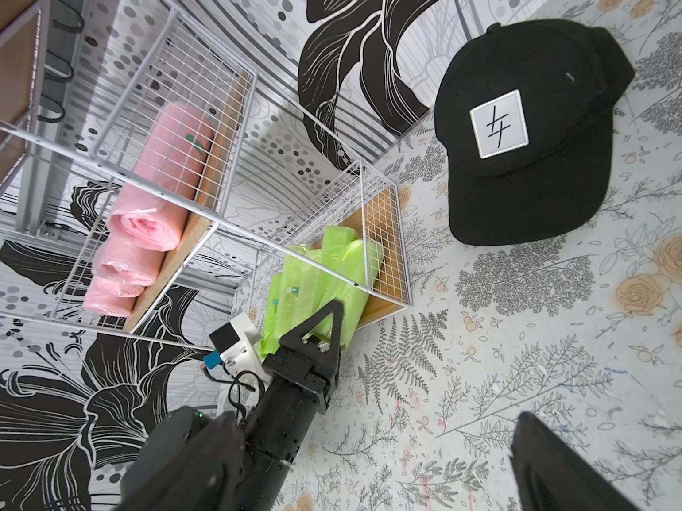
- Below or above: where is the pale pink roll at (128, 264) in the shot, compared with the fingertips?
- above
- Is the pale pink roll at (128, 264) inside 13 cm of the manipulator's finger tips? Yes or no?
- no
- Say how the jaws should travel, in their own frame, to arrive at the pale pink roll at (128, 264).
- 22.9 cm to the left, 3.9 cm down, 17.7 cm forward
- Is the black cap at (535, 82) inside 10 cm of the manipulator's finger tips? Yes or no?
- no
